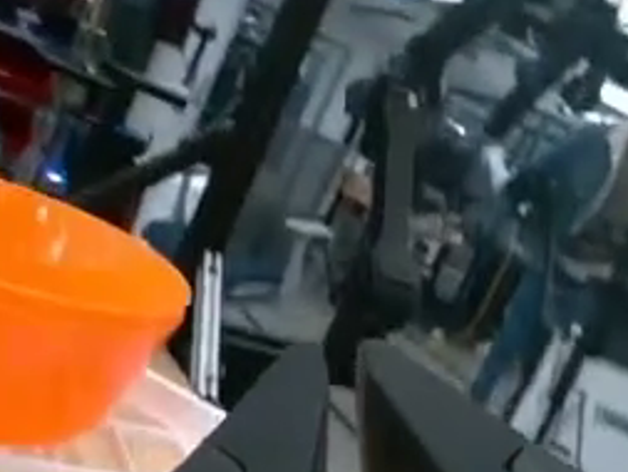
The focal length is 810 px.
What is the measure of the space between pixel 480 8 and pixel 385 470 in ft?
3.05

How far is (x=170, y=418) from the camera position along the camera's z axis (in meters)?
0.29

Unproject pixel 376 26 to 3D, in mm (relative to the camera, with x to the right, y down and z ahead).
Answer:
(342, -1175, 4540)

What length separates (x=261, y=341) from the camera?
919 mm

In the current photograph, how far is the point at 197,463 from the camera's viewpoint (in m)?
0.07

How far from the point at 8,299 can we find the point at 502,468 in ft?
0.51

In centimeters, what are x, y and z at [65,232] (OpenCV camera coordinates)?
(-9.4, -0.1, 29.9)

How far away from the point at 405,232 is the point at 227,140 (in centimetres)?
27.8

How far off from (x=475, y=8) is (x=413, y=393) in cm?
93.5

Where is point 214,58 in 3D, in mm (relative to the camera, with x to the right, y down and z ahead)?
(-500, -885, 4001)

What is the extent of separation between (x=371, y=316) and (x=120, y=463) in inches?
27.83

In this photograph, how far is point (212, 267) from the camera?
0.82 m

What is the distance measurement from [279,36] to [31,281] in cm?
54.7

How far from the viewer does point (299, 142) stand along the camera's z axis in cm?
320.4

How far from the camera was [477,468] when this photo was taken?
0.232ft

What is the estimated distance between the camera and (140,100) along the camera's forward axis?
3892 millimetres

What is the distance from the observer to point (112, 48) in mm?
3898

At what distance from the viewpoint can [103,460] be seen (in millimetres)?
251
